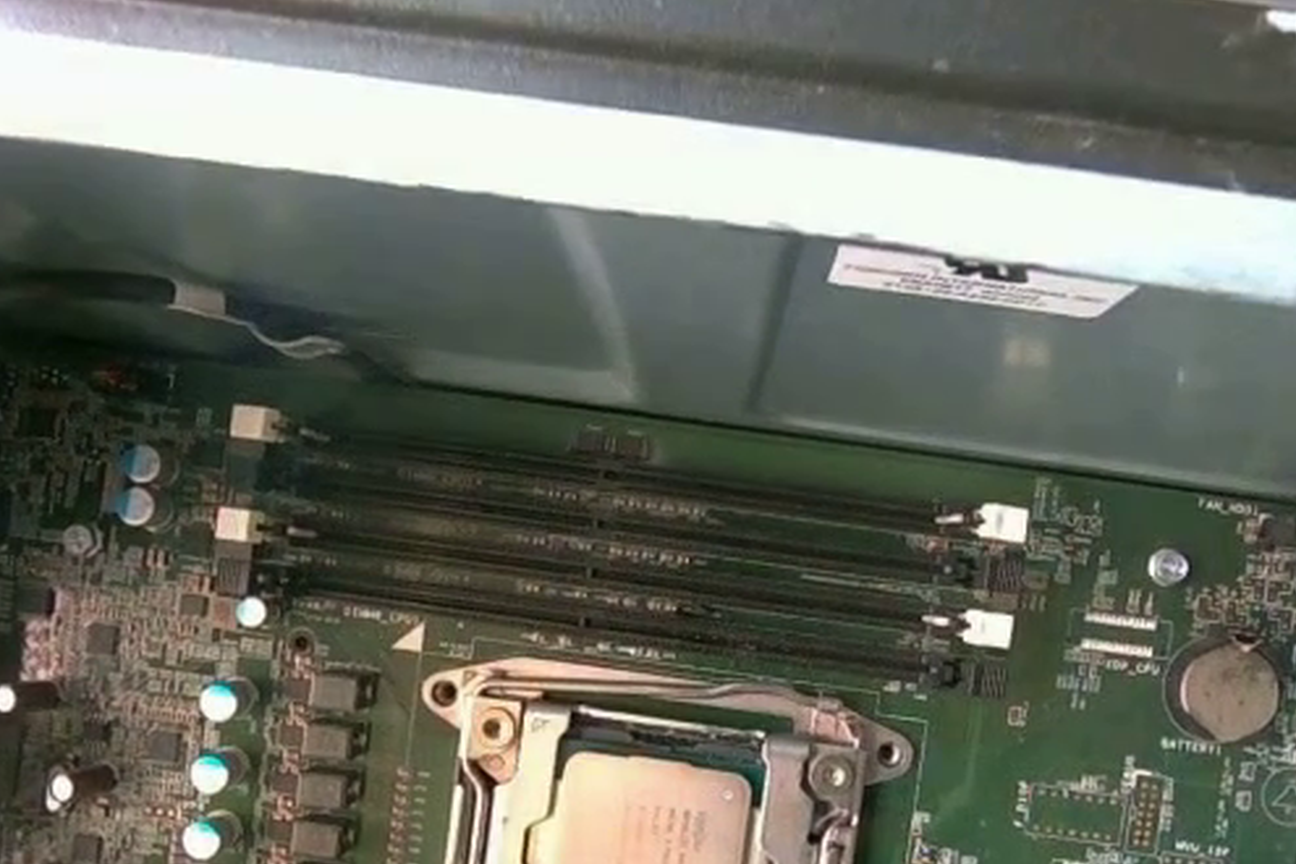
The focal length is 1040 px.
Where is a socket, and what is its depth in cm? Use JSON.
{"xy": [480, 812], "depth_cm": 21.8}
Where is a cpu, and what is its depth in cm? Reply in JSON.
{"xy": [648, 852], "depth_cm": 21.5}
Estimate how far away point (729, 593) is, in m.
0.220
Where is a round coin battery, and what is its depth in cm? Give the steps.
Pixel: (1221, 692)
Edges: (1170, 664), (1279, 708)
Size in pixels = sqrt((1279 - 1170)**2 + (708 - 664)**2) = 118 px
Real size ~ 2.4 cm
Distance = focal length * real size / size in pixels = 1040 * 2.4 / 118 = 21.2 cm
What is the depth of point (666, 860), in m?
0.215
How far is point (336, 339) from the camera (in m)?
0.200
